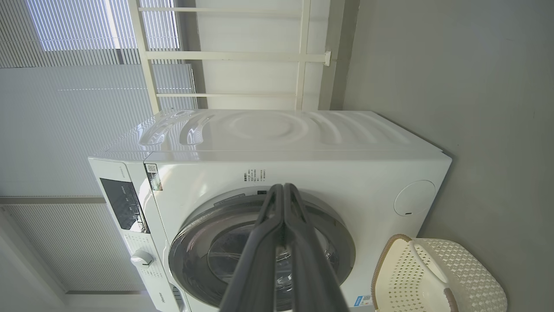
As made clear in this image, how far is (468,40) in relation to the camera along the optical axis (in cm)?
42.8

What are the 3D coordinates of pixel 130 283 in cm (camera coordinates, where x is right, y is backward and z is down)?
(-116.5, -162.7, 101.7)

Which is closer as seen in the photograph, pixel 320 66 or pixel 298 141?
pixel 298 141

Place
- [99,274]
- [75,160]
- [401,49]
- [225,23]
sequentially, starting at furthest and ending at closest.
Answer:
[99,274] > [75,160] > [225,23] > [401,49]

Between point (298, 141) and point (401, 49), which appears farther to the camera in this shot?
point (401, 49)

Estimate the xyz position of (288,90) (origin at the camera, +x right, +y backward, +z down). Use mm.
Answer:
(53, -1066, -320)

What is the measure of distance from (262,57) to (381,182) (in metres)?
0.761

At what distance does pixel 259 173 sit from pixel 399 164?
28.7cm

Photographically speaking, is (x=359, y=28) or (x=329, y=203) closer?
(x=329, y=203)

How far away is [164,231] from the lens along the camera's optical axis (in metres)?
0.484

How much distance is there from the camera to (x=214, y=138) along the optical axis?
49.3 cm

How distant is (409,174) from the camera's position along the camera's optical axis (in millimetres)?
452

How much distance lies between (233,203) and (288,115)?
318 mm

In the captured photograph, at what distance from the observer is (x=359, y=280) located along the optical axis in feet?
2.109

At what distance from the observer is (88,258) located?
1.442 metres

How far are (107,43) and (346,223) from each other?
3.963 ft

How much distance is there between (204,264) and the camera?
1.735 feet

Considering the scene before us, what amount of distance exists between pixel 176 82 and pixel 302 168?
0.835 meters

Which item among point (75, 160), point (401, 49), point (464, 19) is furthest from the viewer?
point (75, 160)

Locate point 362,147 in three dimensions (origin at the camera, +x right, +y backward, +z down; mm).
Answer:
(188, -469, -16)

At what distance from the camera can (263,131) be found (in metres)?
0.529

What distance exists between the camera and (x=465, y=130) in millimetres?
444

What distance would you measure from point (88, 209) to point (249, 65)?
4.361 feet
